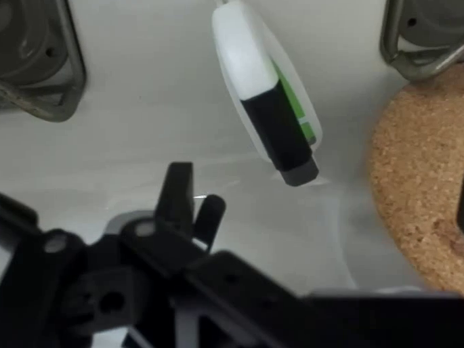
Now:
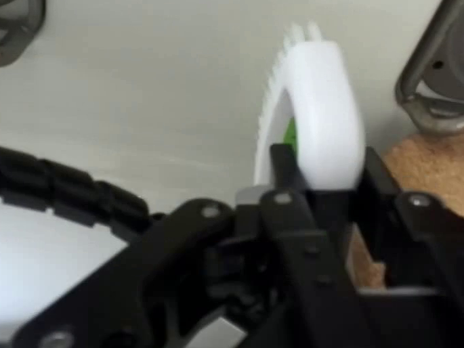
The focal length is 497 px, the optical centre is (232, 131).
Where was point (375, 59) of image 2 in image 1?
[354, 32]
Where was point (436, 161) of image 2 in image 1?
[430, 102]
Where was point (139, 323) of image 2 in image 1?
on the gripper
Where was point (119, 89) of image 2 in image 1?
[156, 114]
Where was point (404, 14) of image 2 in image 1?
out of view
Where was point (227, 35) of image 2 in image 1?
hidden
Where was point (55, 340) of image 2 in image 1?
on the gripper
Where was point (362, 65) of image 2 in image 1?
[344, 40]
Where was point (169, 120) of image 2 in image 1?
[202, 128]
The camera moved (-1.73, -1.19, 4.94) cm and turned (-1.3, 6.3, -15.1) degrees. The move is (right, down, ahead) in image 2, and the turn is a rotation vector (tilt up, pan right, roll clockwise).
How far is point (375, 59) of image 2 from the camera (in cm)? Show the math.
In image 1: (354, 32)
Lens distortion: small
Without the rotation = (354, 32) rotated by (1.3, -6.3, 15.1) degrees = (321, 50)
Parallax in x = 321 − 375 = -54 px
Pixels from centre = 321 − 232 = 89 px
Depth = (focal length × move right − pixels from centre × move ahead) ÷ parallax = (497 × (-1.73) − 89 × 4.94) ÷ (-54) = (-859.81 − 439.66) ÷ (-54) = -1299.47 ÷ (-54) = 24.1 cm
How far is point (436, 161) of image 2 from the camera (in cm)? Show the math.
In image 1: (430, 102)
Lens distortion: small
Without the rotation = (430, 102) rotated by (1.3, -6.3, 15.1) degrees = (372, 136)
Parallax in x = 372 − 436 = -64 px
Pixels from centre = 372 − 232 = 140 px
Depth = (focal length × move right − pixels from centre × move ahead) ÷ parallax = (497 × (-1.73) − 140 × 4.94) ÷ (-64) = (-859.81 − 691.6) ÷ (-64) = -1551.41 ÷ (-64) = 24.2 cm
